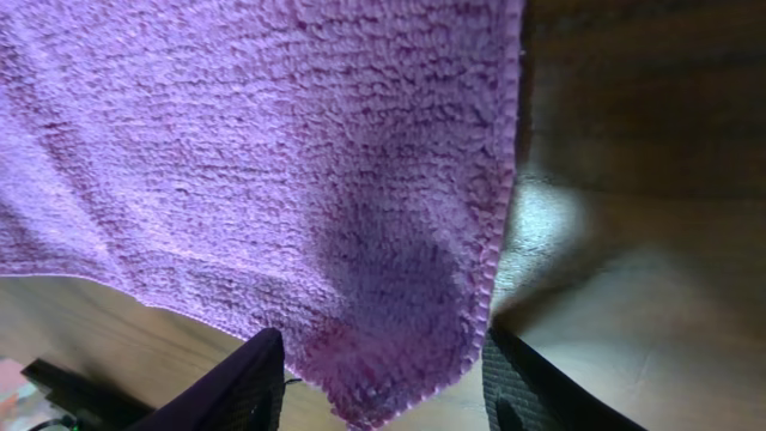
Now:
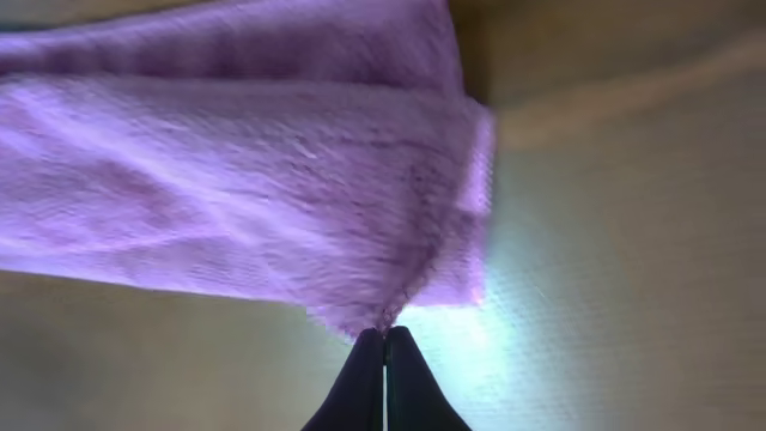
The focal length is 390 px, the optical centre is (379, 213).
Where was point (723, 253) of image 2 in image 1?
out of view
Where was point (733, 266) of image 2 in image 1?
out of view
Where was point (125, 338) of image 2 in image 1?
out of view
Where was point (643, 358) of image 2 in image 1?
out of view
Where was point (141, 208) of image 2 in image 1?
out of view
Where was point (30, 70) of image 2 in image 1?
out of view
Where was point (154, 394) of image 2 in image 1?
out of view
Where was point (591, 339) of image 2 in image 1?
out of view
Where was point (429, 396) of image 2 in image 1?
on the gripper
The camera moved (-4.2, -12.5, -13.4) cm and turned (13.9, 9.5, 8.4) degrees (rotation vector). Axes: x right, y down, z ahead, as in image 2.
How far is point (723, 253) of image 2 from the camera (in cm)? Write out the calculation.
In image 1: out of view, so can't triangulate
Depth by eye ≈ 13.5 cm
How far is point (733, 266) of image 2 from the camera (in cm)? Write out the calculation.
In image 1: out of view, so can't triangulate
Depth by eye ≈ 13.7 cm
